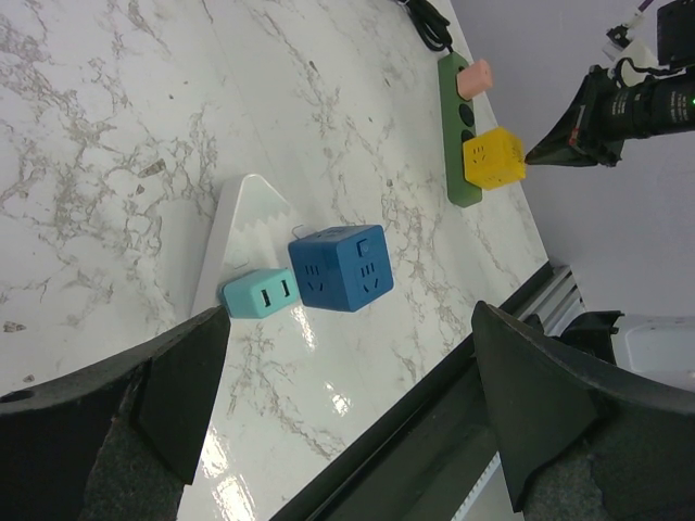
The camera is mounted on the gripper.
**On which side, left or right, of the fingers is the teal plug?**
Left.

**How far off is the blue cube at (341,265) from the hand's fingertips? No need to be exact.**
0.18 meters.

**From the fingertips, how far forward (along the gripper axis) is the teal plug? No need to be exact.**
0.09 meters.

